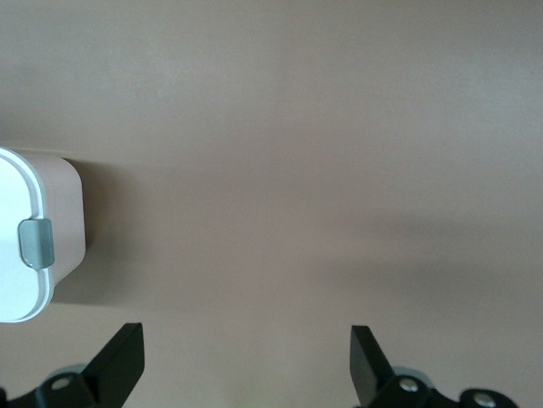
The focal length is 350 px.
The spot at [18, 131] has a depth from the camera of 56 cm.
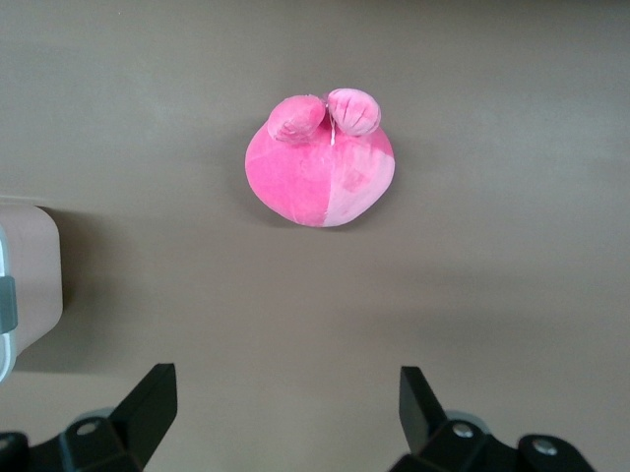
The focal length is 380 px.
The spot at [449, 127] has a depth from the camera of 54 cm.
